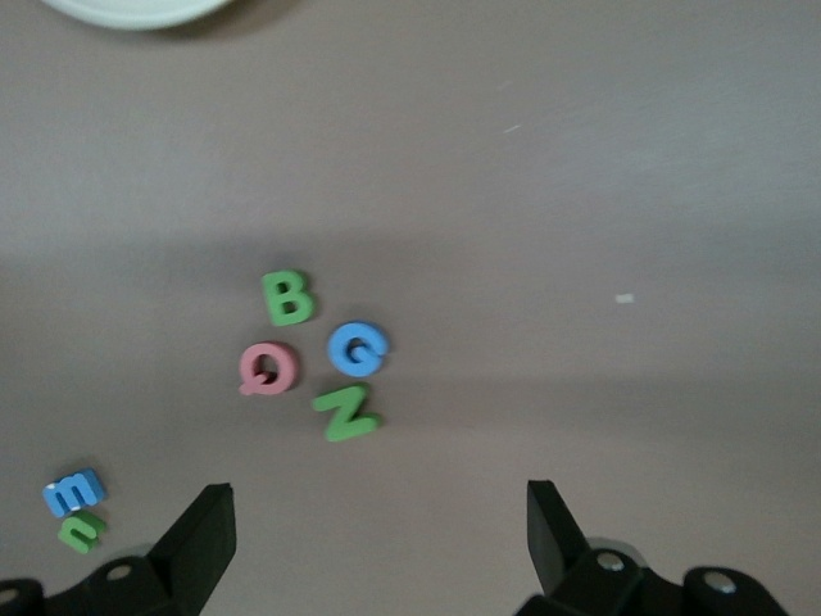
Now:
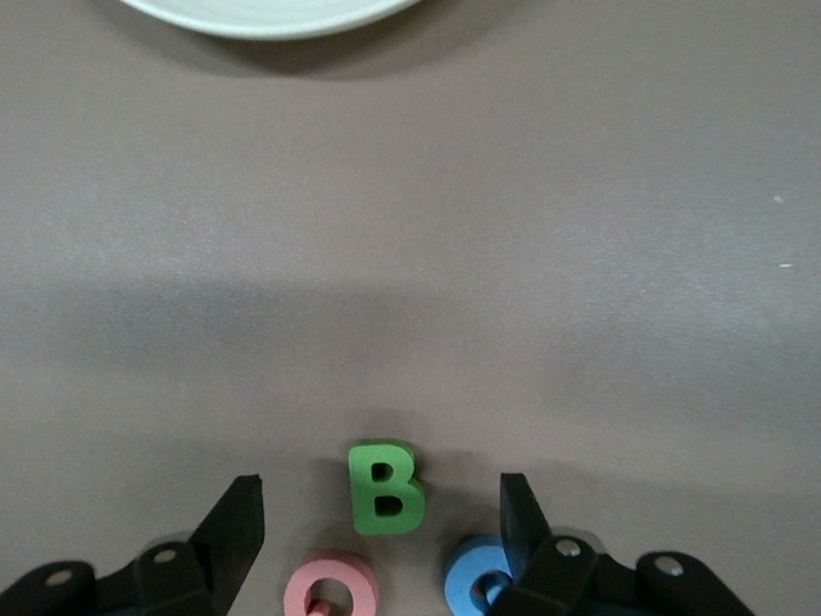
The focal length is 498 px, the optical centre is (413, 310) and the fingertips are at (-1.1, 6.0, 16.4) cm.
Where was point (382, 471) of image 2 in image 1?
[284, 287]
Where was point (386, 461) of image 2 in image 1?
[286, 280]
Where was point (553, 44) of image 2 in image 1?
out of view
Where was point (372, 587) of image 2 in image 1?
[287, 355]
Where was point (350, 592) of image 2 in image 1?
[278, 363]
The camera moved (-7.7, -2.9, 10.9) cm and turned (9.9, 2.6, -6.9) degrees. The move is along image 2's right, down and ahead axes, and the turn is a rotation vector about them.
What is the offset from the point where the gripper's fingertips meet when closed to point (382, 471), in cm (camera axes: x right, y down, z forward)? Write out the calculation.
Match in image 1: (284, 287)
Lens distortion: small
With the camera's turn undone = (284, 287) rotated by (-9.9, -2.6, 6.9) degrees = (258, 356)
Disparity in x = 258 − 382 = -124 px
Pixels from centre = 258 − 413 = -155 px
Depth = (focal length × move right − pixels from centre × move ahead) ÷ disparity = (498 × (-7.7) − (-155) × 10.9) ÷ (-124) = (-3834.6 − (-1689.5)) ÷ (-124) = -2145.1 ÷ (-124) = 17.3 cm
Right of the camera = (x − centre x) × depth ÷ focal length = (382 − 413) × 17.3 ÷ 498 = -1.1 cm
Down from the camera = (y − centre y) × depth ÷ focal length = (471 − 310) × 17.3 ÷ 498 = 5.6 cm
From the fingertips = (right, down, depth) − fingertips = (-1.1, 5.6, 17.3) − (-1.1, 6.0, 16.4) = (0.0, -0.4, 0.9) cm
Between the fingers? maybe
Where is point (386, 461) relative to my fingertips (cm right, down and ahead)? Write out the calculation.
Match in image 1: (286, 280)
Lens distortion: small
With the camera's turn undone = (286, 280) rotated by (-9.9, -2.6, 6.9) degrees = (261, 350)
Disparity in x = 261 − 386 = -125 px
Pixels from centre = 261 − 413 = -152 px
Depth = (focal length × move right − pixels from centre × move ahead) ÷ disparity = (498 × (-7.7) − (-152) × 10.9) ÷ (-125) = (-3834.6 − (-1656.8)) ÷ (-125) = -2177.8 ÷ (-125) = 17.4 cm
Right of the camera = (x − centre x) × depth ÷ focal length = (386 − 413) × 17.4 ÷ 498 = -0.9 cm
Down from the camera = (y − centre y) × depth ÷ focal length = (461 − 310) × 17.4 ÷ 498 = 5.3 cm
From the fingertips = (right, down, depth) − fingertips = (-0.9, 5.3, 17.4) − (-1.1, 6.0, 16.4) = (0.2, -0.7, 1.0) cm
Between the fingers? maybe
